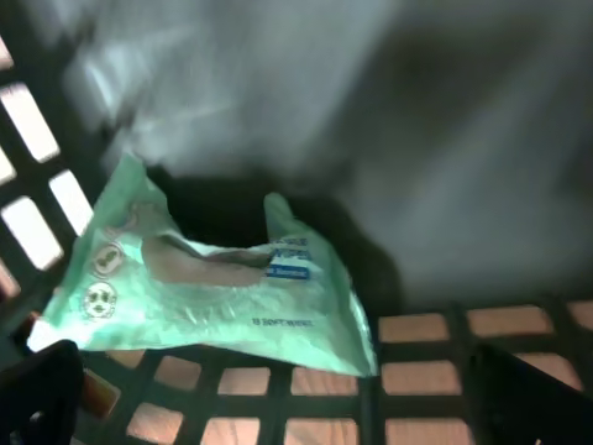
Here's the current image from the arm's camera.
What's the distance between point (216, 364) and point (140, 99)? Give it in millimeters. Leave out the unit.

115

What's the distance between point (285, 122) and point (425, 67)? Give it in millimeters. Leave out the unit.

53

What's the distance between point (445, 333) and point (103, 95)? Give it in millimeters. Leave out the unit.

170

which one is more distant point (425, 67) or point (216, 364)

point (216, 364)

